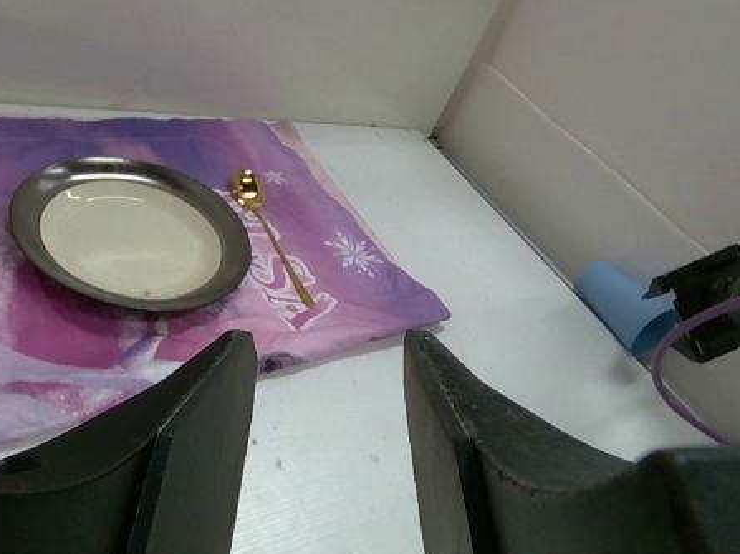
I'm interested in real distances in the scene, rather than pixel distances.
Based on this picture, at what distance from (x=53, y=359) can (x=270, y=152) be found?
44.4cm

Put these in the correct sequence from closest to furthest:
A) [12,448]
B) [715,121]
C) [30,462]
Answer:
[30,462] → [12,448] → [715,121]

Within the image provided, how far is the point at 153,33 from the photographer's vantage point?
0.751 metres

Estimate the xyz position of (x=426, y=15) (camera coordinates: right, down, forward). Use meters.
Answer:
(0.083, -0.389, 0.959)

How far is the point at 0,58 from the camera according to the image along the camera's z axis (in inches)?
26.67

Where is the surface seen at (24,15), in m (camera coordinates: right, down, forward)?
(-0.363, -0.274, 0.660)

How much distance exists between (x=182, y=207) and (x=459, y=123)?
0.617 meters

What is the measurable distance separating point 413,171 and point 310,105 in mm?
186

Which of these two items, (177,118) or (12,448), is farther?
(177,118)

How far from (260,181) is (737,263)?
55.0 cm

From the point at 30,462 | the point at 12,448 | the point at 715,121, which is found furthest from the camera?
the point at 715,121

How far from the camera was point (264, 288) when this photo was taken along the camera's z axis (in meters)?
0.658

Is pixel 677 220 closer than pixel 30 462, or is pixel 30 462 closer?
pixel 30 462

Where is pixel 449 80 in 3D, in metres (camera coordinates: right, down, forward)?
(0.133, -0.331, 1.088)

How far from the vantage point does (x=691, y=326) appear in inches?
28.43

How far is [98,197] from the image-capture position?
64.0 cm

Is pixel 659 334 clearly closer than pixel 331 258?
No

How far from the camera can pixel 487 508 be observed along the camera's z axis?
64mm

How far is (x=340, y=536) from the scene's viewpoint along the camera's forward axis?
0.498 metres

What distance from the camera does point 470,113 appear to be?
3.683 feet

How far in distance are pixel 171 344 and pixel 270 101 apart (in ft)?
1.585

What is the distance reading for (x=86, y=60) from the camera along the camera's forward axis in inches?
28.81

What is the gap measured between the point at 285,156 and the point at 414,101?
314mm
